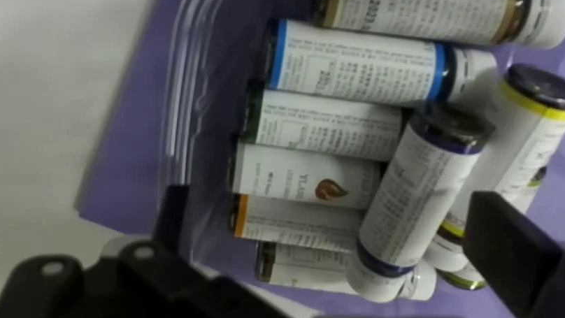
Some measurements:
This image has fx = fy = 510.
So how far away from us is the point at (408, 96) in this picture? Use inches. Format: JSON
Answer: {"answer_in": 7.0}
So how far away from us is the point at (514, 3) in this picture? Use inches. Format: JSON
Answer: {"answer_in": 6.4}
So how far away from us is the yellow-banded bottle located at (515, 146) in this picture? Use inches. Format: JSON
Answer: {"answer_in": 6.6}
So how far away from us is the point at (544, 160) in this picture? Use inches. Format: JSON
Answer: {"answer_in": 6.8}
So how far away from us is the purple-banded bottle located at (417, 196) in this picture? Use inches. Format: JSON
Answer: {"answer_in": 6.8}
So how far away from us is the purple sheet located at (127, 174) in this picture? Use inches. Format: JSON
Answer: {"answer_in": 9.1}
